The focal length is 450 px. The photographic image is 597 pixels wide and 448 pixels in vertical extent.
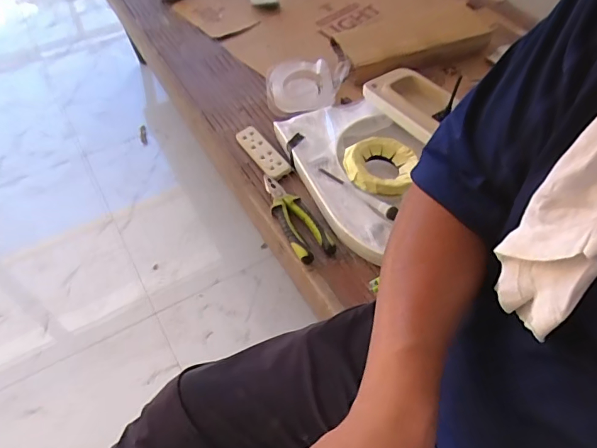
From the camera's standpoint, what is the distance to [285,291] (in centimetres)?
105.9

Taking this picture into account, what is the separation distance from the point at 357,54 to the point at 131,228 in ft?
2.38

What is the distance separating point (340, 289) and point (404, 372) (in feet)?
1.35

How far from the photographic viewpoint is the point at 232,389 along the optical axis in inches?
19.15

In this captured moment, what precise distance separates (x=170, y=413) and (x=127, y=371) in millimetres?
508

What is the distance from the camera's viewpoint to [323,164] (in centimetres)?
80.5

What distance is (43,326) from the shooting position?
104.5 centimetres

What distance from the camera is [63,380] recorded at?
37.27 inches

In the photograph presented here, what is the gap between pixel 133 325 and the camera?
3.408ft

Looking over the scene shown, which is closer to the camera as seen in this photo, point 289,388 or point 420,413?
point 420,413

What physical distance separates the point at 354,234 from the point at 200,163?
0.86 meters

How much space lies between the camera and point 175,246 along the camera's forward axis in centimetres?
118.2

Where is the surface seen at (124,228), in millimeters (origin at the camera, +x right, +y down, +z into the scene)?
(-465, 13, 1196)

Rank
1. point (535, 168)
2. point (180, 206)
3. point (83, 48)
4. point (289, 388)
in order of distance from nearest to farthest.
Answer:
point (535, 168)
point (289, 388)
point (180, 206)
point (83, 48)

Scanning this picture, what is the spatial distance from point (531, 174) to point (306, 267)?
43.8 cm

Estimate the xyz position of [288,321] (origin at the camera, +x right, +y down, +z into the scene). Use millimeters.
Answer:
(-23, 222, 1025)

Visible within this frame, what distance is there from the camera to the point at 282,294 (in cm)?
105.4

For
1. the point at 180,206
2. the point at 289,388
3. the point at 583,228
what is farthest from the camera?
the point at 180,206

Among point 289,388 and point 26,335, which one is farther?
point 26,335

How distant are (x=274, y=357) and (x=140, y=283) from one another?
707 mm

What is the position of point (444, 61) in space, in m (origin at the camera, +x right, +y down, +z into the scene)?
(0.342, -0.380, 1.051)

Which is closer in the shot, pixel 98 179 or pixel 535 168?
pixel 535 168

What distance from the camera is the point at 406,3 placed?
123.7 centimetres
